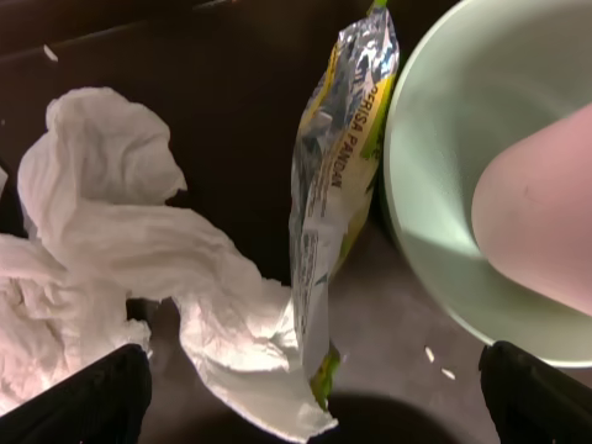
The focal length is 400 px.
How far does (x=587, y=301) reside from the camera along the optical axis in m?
0.097

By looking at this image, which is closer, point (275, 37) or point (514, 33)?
point (514, 33)

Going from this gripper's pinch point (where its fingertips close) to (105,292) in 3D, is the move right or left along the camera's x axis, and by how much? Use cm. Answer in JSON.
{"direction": "left", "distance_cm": 6.1}

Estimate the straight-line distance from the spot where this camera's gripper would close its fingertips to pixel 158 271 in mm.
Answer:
61

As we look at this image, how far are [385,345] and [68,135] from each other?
134mm

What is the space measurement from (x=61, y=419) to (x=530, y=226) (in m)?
0.117

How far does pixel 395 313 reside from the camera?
0.517ft

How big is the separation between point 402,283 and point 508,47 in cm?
9.7

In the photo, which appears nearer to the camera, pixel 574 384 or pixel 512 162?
pixel 574 384

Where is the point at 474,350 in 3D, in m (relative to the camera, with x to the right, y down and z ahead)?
(0.072, 0.052, 0.159)

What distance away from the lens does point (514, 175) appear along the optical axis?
0.406ft

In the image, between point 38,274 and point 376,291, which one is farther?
point 376,291

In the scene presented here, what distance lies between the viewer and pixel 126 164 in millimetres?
134

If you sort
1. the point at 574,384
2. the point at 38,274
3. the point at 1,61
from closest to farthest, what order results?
the point at 574,384 → the point at 38,274 → the point at 1,61

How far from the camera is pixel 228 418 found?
15.2cm

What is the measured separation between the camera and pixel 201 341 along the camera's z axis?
0.141m

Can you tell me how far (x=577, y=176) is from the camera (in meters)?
0.090

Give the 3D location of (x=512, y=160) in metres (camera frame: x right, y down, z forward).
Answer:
(0.073, -0.021, 0.131)

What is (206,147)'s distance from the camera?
0.157m

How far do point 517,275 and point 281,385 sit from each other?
8.9 cm

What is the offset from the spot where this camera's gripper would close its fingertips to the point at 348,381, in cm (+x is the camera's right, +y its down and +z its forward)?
(1.7, 2.9, 6.1)

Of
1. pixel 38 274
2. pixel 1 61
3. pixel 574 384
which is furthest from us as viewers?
pixel 1 61

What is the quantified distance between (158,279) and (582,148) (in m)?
0.123

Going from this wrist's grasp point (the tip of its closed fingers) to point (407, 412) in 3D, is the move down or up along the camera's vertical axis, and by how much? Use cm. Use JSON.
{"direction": "down", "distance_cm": 4.2}

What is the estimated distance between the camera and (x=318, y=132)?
0.404ft

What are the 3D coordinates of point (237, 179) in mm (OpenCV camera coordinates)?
(-23, -16, 157)

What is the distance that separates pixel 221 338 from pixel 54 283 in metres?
0.053
